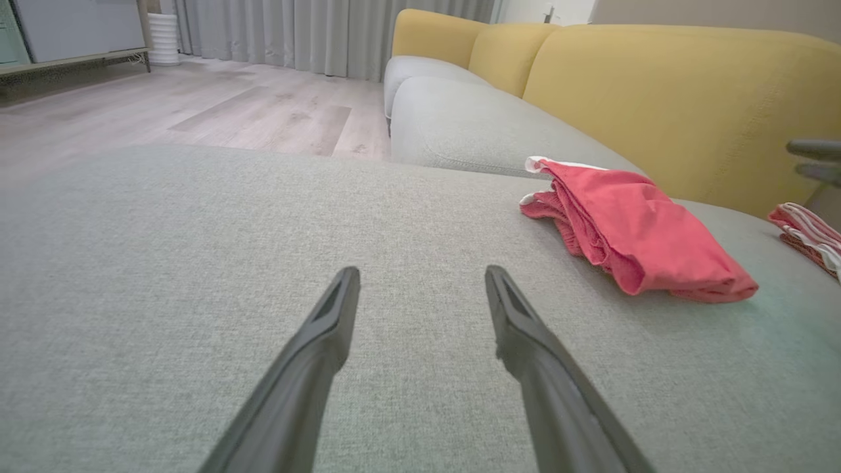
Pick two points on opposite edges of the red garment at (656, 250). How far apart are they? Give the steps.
Real span ≈ 20.4 cm
Opposite edges: (529, 158), (728, 302)
Span in pixels = √((728 - 529)² + (302 - 158)²) = 246 px
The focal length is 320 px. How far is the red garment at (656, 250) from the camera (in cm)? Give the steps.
Distance from the camera = focal length · real span / span in pixels = 320 · 20.4 / 246 = 26.5 cm
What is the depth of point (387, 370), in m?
0.17
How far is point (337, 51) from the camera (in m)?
3.17
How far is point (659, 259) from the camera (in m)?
0.23
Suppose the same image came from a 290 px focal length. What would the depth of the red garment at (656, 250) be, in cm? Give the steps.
Distance from the camera = focal length · real span / span in pixels = 290 · 20.4 / 246 = 24.0 cm
